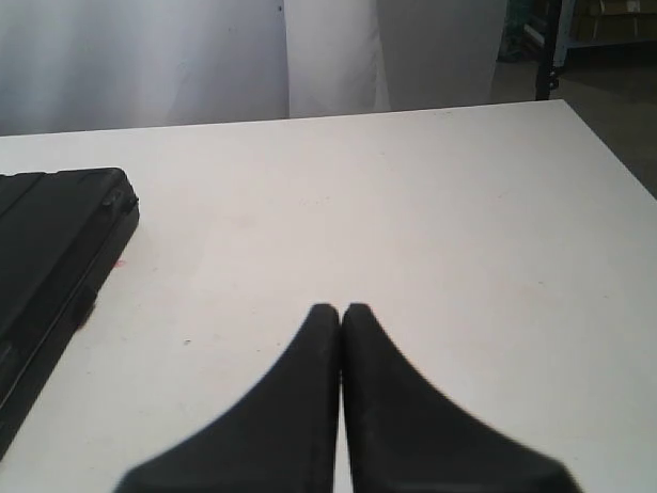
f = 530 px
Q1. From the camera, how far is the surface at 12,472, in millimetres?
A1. 302 millimetres

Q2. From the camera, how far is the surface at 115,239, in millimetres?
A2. 441 millimetres

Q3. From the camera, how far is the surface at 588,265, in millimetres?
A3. 410 millimetres

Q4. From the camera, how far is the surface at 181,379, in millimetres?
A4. 347 millimetres

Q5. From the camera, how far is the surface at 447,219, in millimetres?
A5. 472 millimetres

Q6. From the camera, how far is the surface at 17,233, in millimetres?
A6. 395 millimetres

